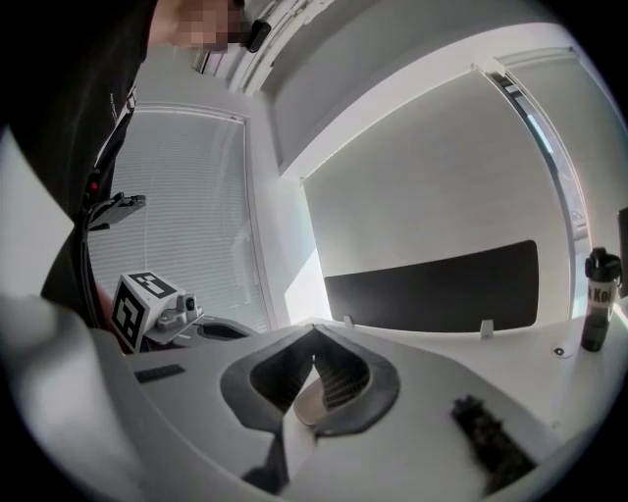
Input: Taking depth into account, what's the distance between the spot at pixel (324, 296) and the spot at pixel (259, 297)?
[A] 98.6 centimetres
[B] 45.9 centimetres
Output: [B]
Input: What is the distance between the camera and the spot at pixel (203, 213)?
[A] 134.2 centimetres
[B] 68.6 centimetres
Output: [B]
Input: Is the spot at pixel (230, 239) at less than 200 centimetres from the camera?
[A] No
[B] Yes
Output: [B]
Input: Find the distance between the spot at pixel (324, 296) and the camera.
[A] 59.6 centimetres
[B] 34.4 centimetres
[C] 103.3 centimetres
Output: [C]
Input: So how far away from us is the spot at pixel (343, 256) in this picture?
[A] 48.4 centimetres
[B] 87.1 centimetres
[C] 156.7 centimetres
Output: [B]
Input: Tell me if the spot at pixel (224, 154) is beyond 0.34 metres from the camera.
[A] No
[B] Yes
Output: [B]
